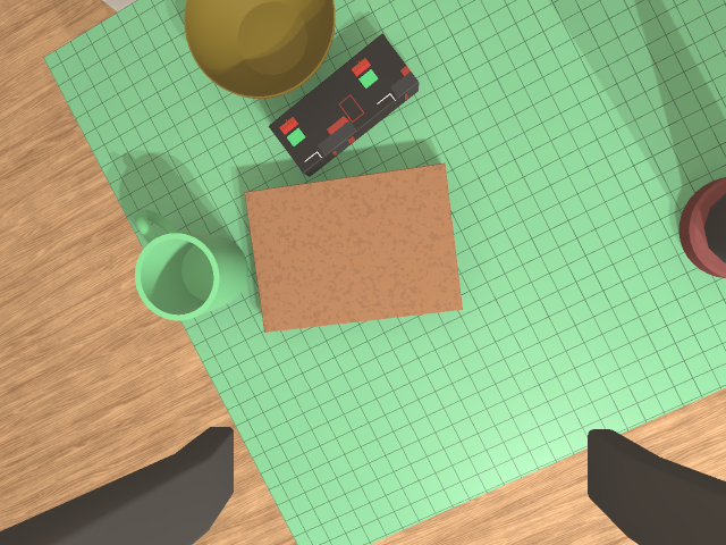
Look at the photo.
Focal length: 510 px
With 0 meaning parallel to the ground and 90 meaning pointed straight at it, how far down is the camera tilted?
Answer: 83 degrees
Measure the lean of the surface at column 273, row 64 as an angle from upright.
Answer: 90 degrees
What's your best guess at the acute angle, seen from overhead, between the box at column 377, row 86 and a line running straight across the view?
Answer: 37 degrees
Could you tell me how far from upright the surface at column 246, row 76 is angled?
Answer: 48 degrees
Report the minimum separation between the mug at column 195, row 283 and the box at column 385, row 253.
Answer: 1.4 centimetres
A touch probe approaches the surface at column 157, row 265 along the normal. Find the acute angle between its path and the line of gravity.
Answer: 90 degrees
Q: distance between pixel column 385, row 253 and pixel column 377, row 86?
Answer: 14.4 centimetres
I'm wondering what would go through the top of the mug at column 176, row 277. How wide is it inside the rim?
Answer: 6.2 centimetres
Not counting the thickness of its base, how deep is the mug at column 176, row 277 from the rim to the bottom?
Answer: 7.4 centimetres
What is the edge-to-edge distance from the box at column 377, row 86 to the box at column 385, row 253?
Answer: 0.8 centimetres
